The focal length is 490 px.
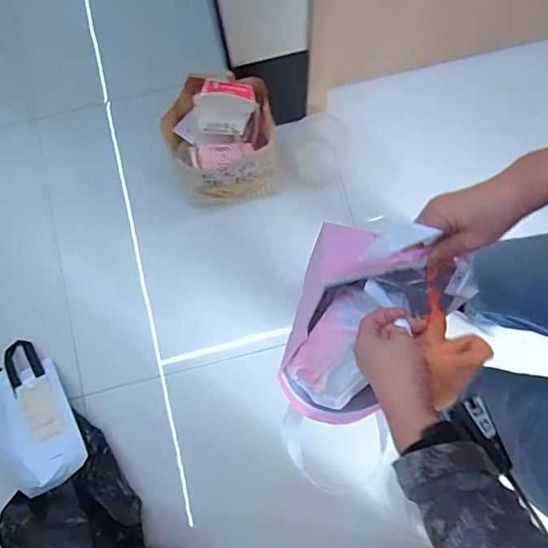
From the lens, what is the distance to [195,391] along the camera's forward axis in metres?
1.337

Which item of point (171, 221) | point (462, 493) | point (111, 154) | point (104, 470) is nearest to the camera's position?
point (462, 493)

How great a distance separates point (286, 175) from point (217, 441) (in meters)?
0.782

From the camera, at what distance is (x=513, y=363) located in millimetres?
1164

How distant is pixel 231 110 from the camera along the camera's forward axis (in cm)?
117.1

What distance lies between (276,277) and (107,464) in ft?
2.270

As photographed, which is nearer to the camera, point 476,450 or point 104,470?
point 476,450

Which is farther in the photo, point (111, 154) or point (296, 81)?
point (111, 154)

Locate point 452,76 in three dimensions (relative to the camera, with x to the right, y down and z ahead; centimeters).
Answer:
(60.4, -66.4, 164.2)

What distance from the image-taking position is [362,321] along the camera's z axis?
0.535m

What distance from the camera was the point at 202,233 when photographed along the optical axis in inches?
57.85

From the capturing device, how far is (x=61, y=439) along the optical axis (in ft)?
3.973

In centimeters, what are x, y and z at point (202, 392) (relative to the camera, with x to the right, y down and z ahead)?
(-19.3, 32.6, 133.5)

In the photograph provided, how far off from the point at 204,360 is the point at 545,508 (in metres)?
0.935

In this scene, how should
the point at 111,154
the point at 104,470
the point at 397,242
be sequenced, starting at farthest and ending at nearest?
1. the point at 111,154
2. the point at 104,470
3. the point at 397,242

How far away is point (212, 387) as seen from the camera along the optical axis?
4.362 feet

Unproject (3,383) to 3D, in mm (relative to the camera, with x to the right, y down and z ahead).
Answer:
(-720, 294, 1321)

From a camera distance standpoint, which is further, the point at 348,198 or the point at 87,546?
the point at 348,198

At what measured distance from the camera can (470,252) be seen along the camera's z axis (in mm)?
501

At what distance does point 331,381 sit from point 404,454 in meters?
0.173

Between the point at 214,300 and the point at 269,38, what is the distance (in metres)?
0.753

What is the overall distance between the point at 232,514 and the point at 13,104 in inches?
54.24

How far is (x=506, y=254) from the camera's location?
2.339 feet
